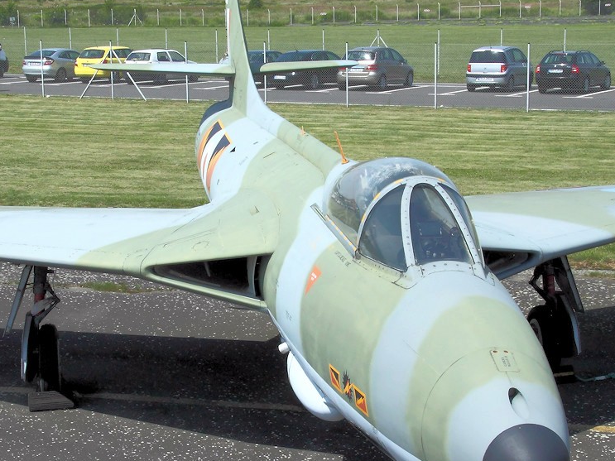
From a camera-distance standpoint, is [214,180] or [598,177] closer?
[214,180]

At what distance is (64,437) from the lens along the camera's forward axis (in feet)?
30.2

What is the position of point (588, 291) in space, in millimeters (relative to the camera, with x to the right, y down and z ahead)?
(3737, 820, 13544)

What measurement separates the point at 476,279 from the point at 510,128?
76.9 ft

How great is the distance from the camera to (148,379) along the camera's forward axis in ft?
34.8

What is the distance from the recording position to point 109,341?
38.5ft

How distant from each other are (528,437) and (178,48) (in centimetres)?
6100

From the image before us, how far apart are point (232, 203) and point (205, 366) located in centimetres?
193

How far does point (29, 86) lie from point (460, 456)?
140 ft

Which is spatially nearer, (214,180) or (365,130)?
(214,180)

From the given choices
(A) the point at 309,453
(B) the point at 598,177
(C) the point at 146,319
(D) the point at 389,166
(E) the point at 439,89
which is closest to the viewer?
(D) the point at 389,166

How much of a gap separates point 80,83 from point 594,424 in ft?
131

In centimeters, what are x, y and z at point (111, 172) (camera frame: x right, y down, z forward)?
(-439, -130, 2245)

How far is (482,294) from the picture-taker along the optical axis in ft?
21.1

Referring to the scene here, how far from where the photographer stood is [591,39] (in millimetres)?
65997

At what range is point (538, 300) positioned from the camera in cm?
1302

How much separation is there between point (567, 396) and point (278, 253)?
359 centimetres

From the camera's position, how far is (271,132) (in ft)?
40.3

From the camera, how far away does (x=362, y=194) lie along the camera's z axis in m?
7.40

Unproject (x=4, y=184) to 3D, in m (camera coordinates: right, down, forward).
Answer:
(-6.22, -0.94, 20.51)

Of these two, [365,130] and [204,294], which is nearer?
[204,294]

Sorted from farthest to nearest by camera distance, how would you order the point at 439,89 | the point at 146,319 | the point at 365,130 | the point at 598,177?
the point at 439,89, the point at 365,130, the point at 598,177, the point at 146,319

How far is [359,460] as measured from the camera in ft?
28.6
